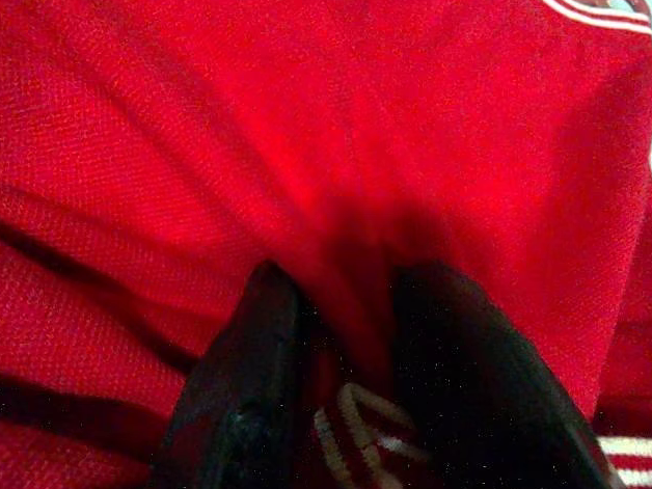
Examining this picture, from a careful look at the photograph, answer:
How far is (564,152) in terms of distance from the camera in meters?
0.108

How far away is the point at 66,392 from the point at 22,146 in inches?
1.84

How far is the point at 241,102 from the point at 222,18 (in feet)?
0.060

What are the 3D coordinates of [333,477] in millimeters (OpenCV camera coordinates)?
(1, 42, 75)

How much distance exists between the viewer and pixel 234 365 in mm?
62

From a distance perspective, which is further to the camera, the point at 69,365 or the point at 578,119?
the point at 578,119

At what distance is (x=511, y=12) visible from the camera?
112 mm

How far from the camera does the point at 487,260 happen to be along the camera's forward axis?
0.324 feet

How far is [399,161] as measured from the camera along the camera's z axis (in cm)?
9.7

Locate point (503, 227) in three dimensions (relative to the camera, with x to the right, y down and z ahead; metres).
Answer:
(0.043, -0.004, 0.101)

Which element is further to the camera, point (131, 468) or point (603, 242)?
point (603, 242)

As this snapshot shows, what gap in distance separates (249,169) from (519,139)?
72 mm

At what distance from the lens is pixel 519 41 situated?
0.376 ft

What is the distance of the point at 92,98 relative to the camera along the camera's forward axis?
0.081 m

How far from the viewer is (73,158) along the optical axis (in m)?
0.080

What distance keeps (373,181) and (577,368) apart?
5.8 centimetres

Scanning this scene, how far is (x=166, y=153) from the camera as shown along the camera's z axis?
0.083m

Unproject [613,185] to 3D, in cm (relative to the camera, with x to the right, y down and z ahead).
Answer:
(7.1, -1.5, 10.2)

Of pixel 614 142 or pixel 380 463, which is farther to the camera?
pixel 614 142

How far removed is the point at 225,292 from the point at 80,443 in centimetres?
3.6

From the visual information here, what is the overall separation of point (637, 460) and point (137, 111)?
0.116m
